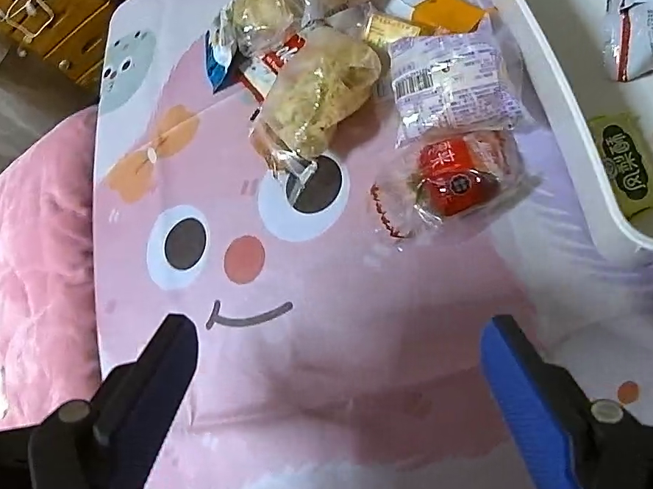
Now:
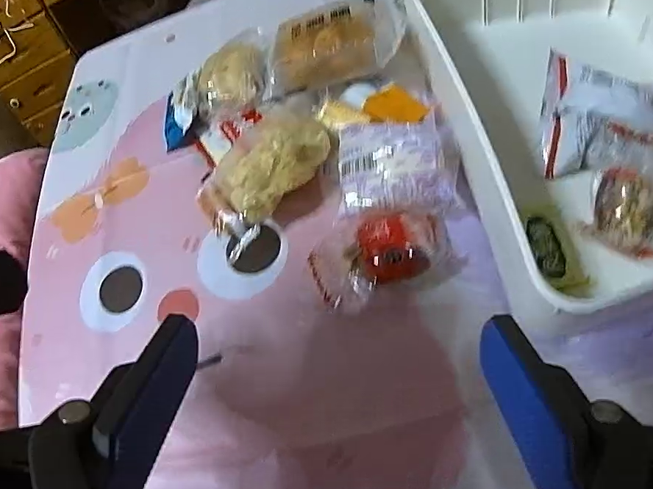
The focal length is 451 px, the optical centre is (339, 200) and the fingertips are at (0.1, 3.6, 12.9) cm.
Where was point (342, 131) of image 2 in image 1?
[391, 47]
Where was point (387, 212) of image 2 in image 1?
[449, 133]
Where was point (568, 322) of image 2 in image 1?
[648, 253]
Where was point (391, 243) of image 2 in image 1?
[456, 169]
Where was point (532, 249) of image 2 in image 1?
[609, 169]
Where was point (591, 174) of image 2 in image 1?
out of view
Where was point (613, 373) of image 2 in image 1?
out of view
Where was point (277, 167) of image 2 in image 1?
[325, 97]
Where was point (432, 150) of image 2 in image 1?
[492, 60]
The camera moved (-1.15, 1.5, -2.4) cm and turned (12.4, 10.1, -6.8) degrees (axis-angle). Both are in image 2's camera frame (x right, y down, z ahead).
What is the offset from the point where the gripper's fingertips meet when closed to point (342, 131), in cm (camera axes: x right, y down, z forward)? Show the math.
Match in image 1: (391, 47)
Lens distortion: too large to triangulate
Depth by eye: about 31.9 cm
Right of the camera = (x - centre x) * depth / focal length = (342 - 339) * 31.9 / 451 = 0.2 cm
Down from the camera = (y - centre y) * depth / focal length = (131 - 200) * 31.9 / 451 = -4.9 cm
Offset = (right, down, depth) - fingertips = (0.2, -4.9, 31.9) - (0.1, 3.6, 12.9) = (0.1, -8.5, 19.0) cm
Between the fingers? no
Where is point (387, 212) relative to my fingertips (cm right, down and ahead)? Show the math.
Match in image 1: (449, 133)
Lens distortion: small
Without the rotation = (449, 133) rotated by (-12.4, -10.1, 6.8) degrees = (368, 240)
Parallax in y = 240 - 212 = 28 px
Pixels from centre = 240 - 200 = 40 px
Depth = (focal length * move down - pixels from centre * move ahead) / parallax = (451 * 1.5 - 40 * (-2.4)) / 28 = (676.5 - (-96)) / 28 = 772.5 / 28 = 27.6 cm
Right of the camera = (x - centre x) * depth / focal length = (387 - 339) * 27.6 / 451 = 2.9 cm
Down from the camera = (y - centre y) * depth / focal length = (212 - 200) * 27.6 / 451 = 0.7 cm
Offset = (right, down, depth) - fingertips = (2.9, 0.7, 27.6) - (0.1, 3.6, 12.9) = (2.8, -2.9, 14.7) cm
Between the fingers? no
